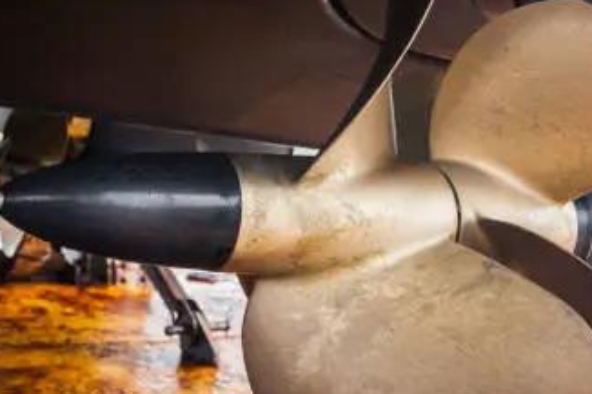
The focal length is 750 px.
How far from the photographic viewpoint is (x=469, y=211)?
2.93 ft

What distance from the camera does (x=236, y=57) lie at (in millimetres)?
1454

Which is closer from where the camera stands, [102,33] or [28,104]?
[102,33]

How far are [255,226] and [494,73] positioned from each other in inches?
15.4

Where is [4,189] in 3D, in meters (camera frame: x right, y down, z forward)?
(-0.28, -0.01, 0.75)

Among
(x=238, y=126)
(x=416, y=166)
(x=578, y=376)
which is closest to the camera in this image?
(x=578, y=376)

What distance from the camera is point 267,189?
76cm

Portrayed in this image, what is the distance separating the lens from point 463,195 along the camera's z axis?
90 cm

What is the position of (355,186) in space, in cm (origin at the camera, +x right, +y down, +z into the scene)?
(6, -1, 81)

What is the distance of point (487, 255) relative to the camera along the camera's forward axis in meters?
0.92

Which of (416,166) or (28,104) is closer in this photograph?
(416,166)

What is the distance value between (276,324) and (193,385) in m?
1.15

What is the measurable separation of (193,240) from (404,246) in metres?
0.25

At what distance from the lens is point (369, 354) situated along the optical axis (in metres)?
0.79

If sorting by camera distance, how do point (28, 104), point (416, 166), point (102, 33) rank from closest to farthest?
point (416, 166)
point (102, 33)
point (28, 104)

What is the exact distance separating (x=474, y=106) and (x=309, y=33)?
1.66 feet

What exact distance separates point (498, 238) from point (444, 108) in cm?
19

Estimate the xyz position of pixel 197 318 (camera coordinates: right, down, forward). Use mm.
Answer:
(-274, 340, 2128)

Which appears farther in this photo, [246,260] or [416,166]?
[416,166]

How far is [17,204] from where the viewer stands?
0.72m

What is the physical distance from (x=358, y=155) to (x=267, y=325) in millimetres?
210

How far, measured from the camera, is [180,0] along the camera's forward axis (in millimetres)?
1222

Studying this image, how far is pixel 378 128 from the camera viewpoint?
2.79 feet
